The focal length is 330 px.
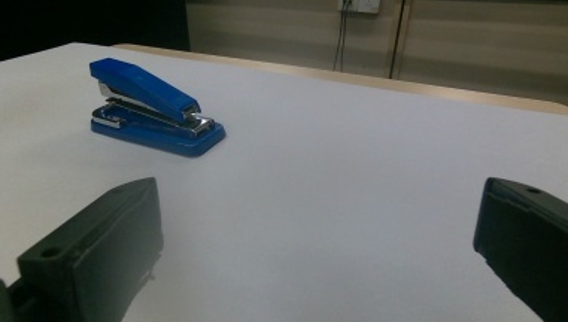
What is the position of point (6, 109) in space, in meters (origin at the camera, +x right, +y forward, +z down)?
(-0.308, 0.362, -0.057)

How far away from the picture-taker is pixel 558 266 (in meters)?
0.061

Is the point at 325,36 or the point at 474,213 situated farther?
the point at 325,36

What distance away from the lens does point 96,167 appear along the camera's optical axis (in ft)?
0.860

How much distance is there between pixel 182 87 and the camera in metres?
0.409

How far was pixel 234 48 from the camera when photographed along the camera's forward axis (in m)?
1.623

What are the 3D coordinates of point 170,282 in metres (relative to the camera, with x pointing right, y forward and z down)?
(-0.060, 0.171, 0.065)

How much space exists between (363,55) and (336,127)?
1251 millimetres

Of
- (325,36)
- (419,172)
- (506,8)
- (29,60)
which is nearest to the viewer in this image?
(419,172)

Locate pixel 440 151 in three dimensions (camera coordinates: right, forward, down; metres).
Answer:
(0.133, 0.273, -0.008)

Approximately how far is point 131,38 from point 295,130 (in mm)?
1022

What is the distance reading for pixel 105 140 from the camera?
299mm

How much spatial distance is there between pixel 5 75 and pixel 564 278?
24.13 inches

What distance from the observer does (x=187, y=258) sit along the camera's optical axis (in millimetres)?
184

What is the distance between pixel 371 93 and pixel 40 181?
1.095 ft

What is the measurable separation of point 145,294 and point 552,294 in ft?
0.547

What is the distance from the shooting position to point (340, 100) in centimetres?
36.5

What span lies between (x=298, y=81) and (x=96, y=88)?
0.256 metres

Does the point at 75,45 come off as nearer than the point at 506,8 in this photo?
Yes

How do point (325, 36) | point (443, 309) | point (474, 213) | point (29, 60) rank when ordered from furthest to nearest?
point (325, 36)
point (29, 60)
point (474, 213)
point (443, 309)

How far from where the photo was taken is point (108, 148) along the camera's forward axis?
0.287m

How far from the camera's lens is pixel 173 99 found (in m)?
0.279

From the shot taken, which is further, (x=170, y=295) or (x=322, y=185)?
(x=322, y=185)
